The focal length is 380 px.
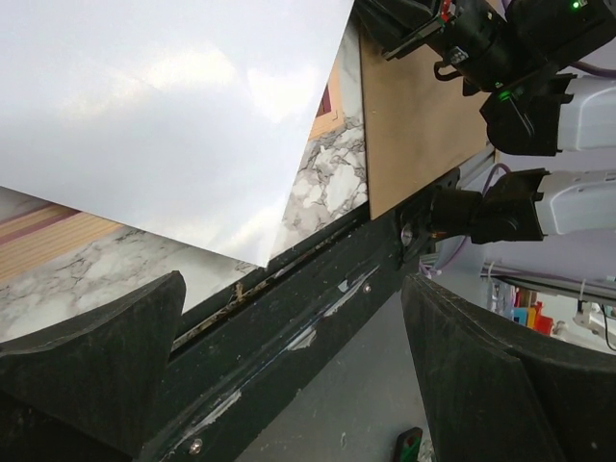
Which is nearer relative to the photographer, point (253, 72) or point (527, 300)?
point (253, 72)

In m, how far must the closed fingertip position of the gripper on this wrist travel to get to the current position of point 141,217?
0.109

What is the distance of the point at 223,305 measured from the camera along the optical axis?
0.291 metres

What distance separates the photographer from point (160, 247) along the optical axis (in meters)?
0.237

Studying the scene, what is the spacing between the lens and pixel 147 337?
0.112m

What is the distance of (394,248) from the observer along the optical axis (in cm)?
48.0

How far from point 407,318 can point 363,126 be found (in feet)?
0.934

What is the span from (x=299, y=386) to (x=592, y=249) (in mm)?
638

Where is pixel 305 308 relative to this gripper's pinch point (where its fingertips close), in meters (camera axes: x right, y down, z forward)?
(0.002, 0.052, 0.215)

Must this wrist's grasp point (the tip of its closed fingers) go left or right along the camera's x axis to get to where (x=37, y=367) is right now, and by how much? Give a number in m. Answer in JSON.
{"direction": "left", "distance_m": 0.043}

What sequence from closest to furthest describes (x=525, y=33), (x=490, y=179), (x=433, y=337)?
(x=433, y=337) < (x=525, y=33) < (x=490, y=179)

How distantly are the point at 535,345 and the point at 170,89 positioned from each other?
209 mm

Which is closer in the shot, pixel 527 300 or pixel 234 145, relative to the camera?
pixel 234 145

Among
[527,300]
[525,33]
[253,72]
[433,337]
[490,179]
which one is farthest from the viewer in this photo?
[527,300]

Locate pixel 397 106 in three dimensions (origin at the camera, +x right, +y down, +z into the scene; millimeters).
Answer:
(97, -146, 424)

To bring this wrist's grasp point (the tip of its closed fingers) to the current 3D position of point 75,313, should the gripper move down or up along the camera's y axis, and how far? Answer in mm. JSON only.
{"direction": "down", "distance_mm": 24}

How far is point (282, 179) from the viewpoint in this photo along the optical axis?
10.81 inches

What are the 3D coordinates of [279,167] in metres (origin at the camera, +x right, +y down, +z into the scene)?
(-0.022, -0.048, 0.270)

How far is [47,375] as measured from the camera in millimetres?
69

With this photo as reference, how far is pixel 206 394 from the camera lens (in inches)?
11.28

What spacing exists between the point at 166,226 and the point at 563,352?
0.201 meters

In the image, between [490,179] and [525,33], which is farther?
[490,179]

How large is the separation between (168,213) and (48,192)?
6.0cm

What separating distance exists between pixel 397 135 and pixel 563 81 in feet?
0.538

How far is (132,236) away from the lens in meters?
0.222

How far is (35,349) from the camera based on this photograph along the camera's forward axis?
7.4cm

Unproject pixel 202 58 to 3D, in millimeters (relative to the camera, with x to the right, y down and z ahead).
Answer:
(-63, -103, 218)
